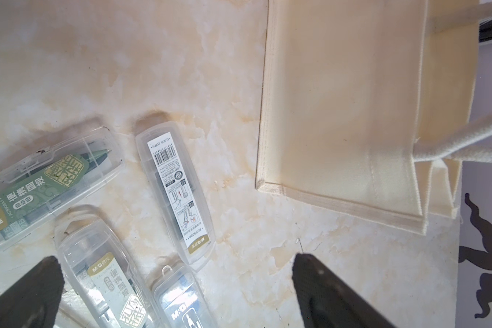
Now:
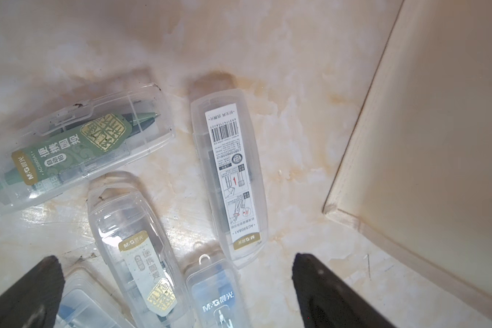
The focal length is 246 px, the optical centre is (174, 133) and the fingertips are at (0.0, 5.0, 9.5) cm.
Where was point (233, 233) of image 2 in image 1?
[186, 239]
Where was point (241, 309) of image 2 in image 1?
[206, 311]
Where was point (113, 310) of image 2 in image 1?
out of view
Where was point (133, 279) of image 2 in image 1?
[104, 301]
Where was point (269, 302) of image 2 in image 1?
[230, 300]
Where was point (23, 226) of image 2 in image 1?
out of view
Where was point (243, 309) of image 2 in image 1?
[208, 312]
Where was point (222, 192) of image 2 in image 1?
[171, 205]
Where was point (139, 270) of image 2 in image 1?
[109, 291]
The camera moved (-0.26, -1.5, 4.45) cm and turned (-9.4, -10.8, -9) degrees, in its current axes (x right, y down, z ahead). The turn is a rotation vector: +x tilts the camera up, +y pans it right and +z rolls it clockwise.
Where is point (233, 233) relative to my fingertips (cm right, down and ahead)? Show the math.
Match in image 1: (186, 239)
Lens distortion: small
Corrected for the turn = (186, 239) rotated by (9.4, 10.8, 9) degrees = (218, 200)
Shift in y = 200 - 233 = -33 px
Pixels from centre = 200 - 133 = 67 px
Depth = (focal length · move down - pixels from centre · move ahead) / shift = (246 · (-1.5) - 67 · 4.45) / (-33) = (-369 - 298.15) / (-33) = -667.15 / (-33) = 20.2 cm
Right of the camera ≈ 4.9 cm
Down from the camera ≈ 7.7 cm
Offset = (right, down, depth) - fingertips = (4.9, 7.7, 20.2) - (0.0, 5.0, 9.5) = (4.9, 2.7, 10.7) cm
Would closing now pinch that exact spot? no
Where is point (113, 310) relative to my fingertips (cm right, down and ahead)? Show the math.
Match in image 1: out of view, so can't triangulate
Depth by eye ≈ 19.2 cm
Right of the camera ≈ -4.8 cm
Down from the camera ≈ 13.0 cm
Offset = (right, down, depth) - fingertips = (-4.8, 13.0, 19.2) - (0.0, 5.0, 9.5) = (-4.8, 8.0, 9.7) cm
Would closing now pinch that exact spot? no
